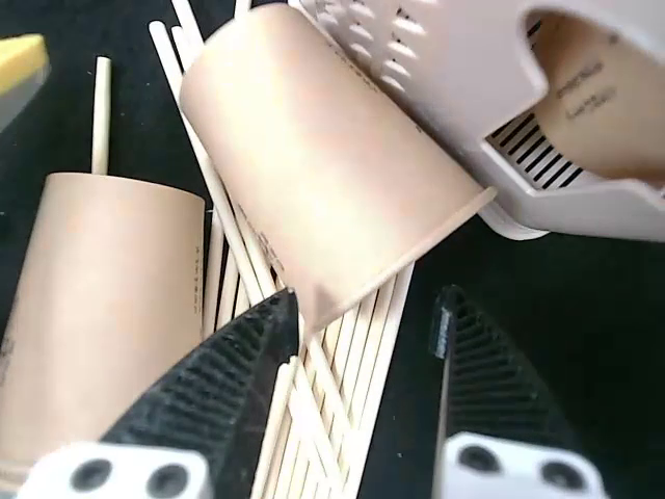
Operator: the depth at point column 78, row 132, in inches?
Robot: 7.8 inches.
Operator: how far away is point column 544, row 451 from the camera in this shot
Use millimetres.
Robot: 77 millimetres.
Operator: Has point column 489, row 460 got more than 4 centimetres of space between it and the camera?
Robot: Yes.
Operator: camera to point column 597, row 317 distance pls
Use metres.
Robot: 0.191 metres.
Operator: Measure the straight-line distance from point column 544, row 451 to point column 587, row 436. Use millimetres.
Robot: 144 millimetres.
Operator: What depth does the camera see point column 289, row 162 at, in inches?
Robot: 5.2 inches.
